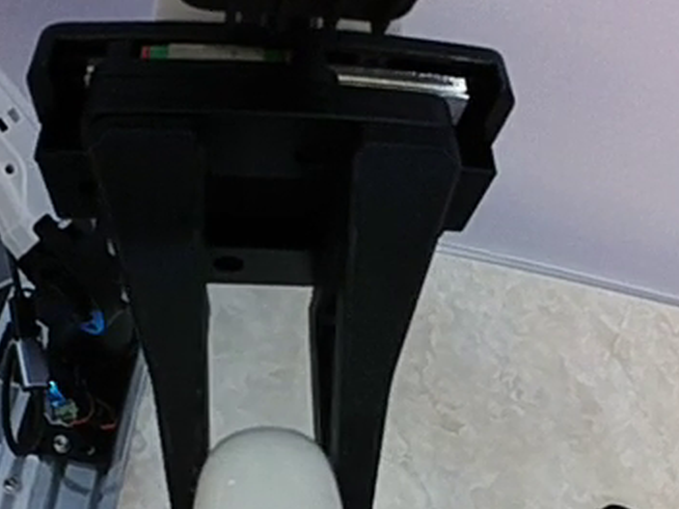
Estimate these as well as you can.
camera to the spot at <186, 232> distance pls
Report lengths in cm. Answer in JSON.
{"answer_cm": 11.0}
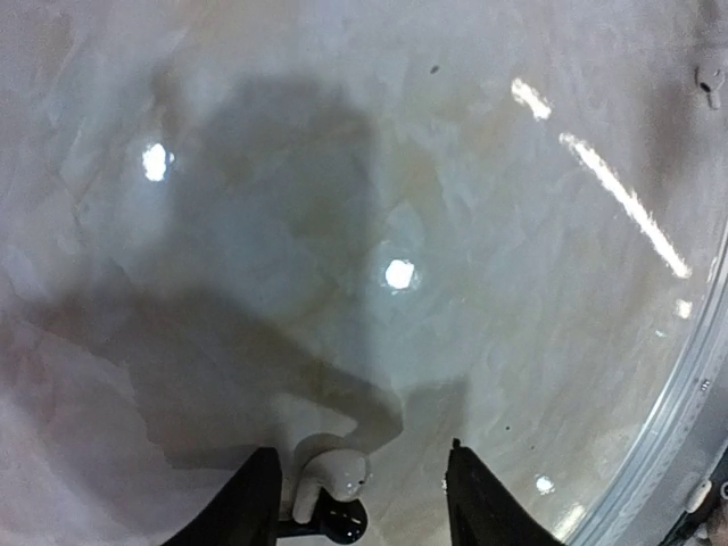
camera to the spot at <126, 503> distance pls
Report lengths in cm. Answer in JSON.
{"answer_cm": 8.3}
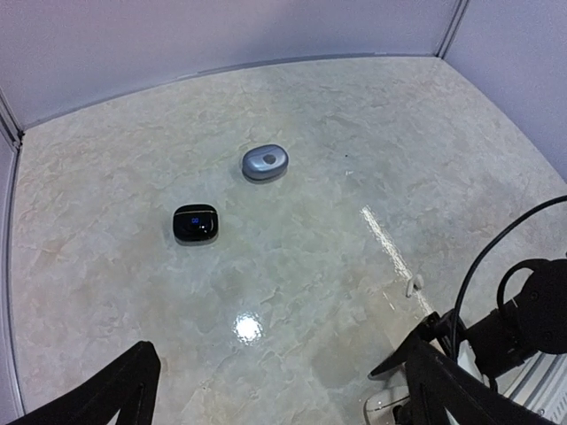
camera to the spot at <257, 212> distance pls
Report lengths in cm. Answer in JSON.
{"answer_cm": 37.7}
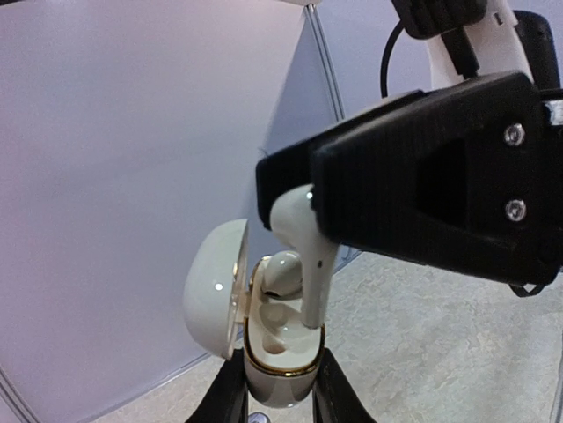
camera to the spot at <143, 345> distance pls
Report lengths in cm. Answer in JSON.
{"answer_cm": 60.0}
